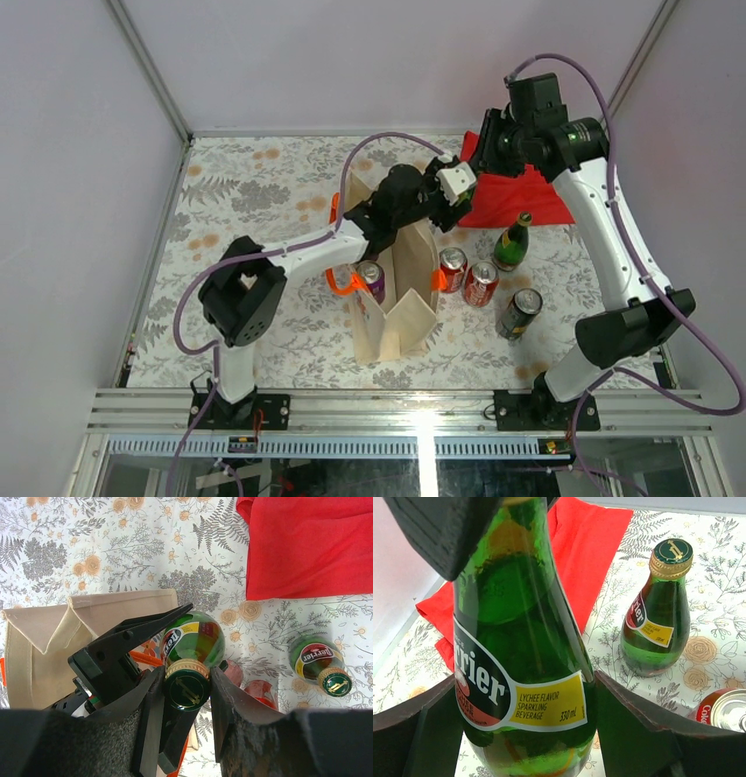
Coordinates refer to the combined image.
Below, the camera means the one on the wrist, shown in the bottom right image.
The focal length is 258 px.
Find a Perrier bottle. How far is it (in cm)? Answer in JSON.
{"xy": [523, 681], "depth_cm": 8.4}
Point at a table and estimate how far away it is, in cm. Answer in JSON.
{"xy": [714, 581], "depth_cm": 36.3}
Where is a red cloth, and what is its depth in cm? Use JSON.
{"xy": [589, 548], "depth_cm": 44.1}
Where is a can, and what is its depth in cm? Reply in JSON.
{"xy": [724, 710], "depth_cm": 18.9}
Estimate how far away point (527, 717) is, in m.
0.09
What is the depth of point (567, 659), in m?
0.09
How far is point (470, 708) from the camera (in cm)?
9.4
